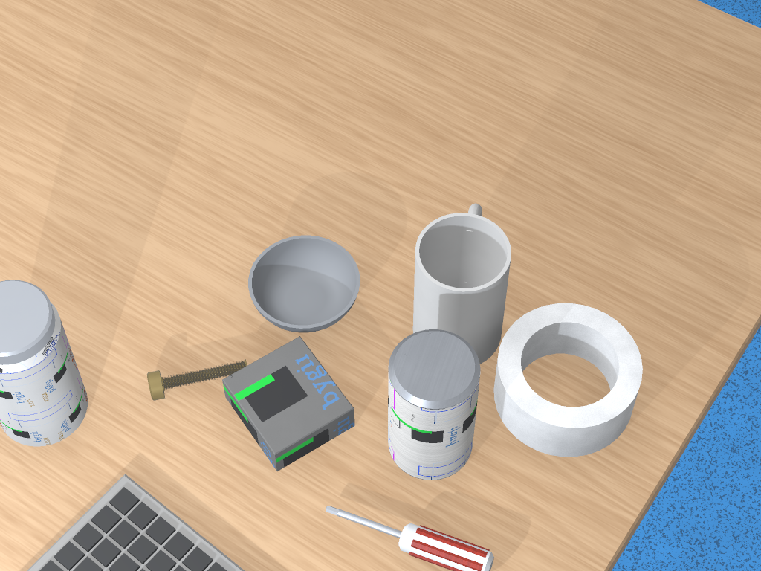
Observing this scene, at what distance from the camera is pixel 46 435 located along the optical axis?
111.7 cm

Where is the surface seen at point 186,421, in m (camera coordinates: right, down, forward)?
(-0.154, 0.107, 1.148)

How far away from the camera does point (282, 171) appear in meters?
1.286

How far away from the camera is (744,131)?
1.309 m

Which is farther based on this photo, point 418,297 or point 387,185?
point 387,185

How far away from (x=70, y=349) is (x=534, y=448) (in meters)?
0.365

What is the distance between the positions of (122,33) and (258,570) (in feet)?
1.851

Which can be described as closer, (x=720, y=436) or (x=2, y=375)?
(x=2, y=375)

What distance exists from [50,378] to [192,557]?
16.8 cm

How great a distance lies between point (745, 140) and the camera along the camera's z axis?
130.3 centimetres

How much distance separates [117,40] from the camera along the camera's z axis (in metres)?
1.373

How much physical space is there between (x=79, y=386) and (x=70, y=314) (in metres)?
0.104

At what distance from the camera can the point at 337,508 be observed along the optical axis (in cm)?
109.2

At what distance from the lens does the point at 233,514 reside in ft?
3.620

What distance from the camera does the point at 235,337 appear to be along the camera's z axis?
119.1cm

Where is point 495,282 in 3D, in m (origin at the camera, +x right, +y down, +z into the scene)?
(0.086, -0.002, 1.083)

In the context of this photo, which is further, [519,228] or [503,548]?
[519,228]
